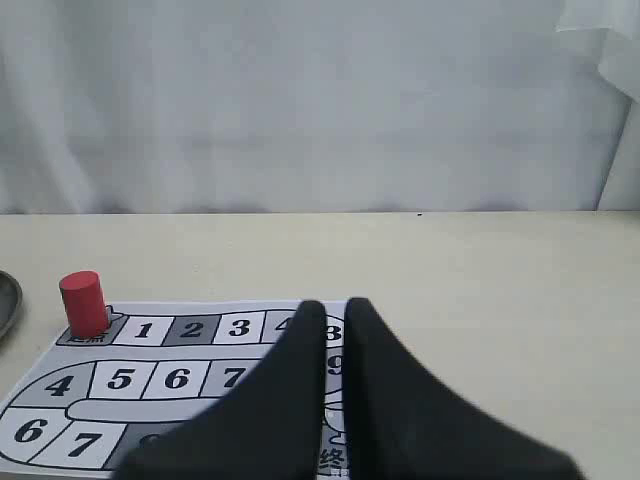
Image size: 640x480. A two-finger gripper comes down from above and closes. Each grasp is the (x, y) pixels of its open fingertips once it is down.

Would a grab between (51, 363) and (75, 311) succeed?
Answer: No

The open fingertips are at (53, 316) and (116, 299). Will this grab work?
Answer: Yes

